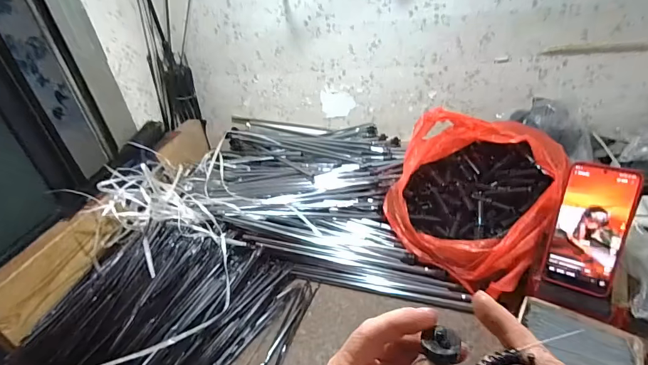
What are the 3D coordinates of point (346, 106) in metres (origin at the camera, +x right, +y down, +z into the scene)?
(0.054, -0.186, 0.899)

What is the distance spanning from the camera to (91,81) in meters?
0.704

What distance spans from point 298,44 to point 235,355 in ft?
2.102

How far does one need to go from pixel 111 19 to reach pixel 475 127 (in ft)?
2.424

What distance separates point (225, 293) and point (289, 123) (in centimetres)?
51.2

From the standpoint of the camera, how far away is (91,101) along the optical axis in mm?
720

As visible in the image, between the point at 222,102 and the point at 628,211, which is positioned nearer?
the point at 628,211

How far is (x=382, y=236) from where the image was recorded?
667mm

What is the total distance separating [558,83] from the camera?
75.4 cm

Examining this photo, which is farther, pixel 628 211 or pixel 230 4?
pixel 230 4

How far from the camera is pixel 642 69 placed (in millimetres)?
706

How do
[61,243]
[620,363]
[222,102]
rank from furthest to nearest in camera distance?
[222,102], [61,243], [620,363]

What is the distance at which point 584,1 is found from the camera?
668 millimetres

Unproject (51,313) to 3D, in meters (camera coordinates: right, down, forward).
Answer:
(-0.422, 0.204, 0.571)

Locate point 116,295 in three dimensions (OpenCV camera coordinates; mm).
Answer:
(-322, 176, 573)

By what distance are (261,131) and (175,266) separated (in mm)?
471

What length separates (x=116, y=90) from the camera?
76.5cm

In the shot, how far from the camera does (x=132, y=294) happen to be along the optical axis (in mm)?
573

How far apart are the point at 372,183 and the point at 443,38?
33.5 cm

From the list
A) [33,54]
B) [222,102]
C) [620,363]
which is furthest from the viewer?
[222,102]

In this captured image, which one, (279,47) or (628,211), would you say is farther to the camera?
(279,47)

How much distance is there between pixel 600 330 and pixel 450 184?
28.8cm

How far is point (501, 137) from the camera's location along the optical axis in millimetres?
602
